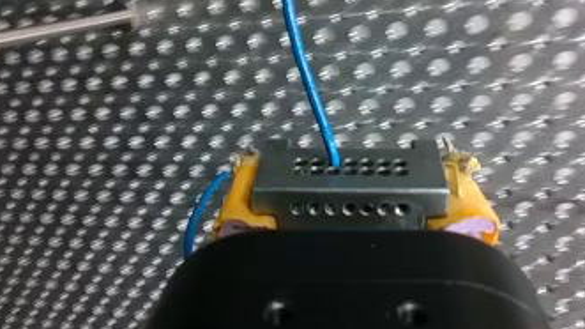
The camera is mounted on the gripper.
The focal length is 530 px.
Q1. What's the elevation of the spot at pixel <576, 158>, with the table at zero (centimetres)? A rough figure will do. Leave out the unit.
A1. 0

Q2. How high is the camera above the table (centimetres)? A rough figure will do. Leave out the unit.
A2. 29

